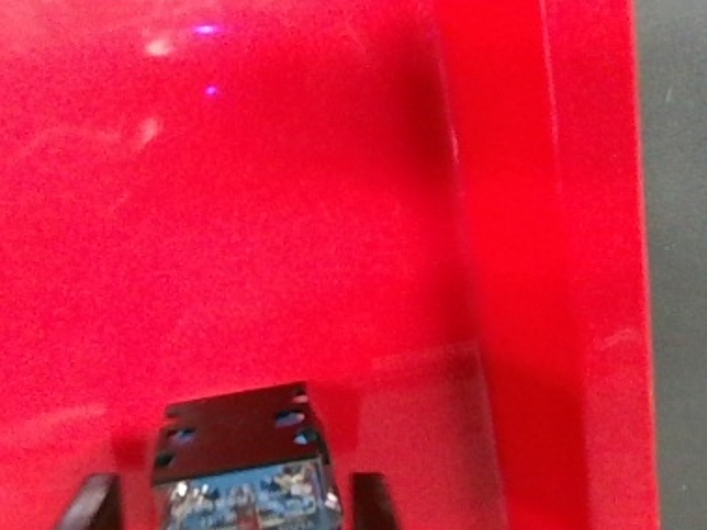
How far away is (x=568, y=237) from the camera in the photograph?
0.125 m

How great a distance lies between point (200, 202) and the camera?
5.62 inches

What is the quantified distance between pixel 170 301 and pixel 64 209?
28 mm

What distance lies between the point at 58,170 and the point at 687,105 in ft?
0.415

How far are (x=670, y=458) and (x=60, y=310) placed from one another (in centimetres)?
14.9

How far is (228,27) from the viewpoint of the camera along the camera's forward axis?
13.2 cm

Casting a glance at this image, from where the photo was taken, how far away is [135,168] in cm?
13.8

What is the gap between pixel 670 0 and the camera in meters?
0.145

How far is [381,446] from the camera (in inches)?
6.69

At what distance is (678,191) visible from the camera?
0.160 metres

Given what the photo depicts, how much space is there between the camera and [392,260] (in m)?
0.154

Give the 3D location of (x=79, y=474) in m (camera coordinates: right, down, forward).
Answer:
(-0.063, 0.048, 0.160)

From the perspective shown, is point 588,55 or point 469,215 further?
point 469,215

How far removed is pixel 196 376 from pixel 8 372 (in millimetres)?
40

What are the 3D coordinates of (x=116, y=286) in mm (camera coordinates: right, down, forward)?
(-49, 4, 146)

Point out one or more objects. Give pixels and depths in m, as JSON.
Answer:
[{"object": "red tray", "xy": [53, 187], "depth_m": 0.136}, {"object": "button", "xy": [245, 497], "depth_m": 0.133}]

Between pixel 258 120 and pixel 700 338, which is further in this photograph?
pixel 700 338
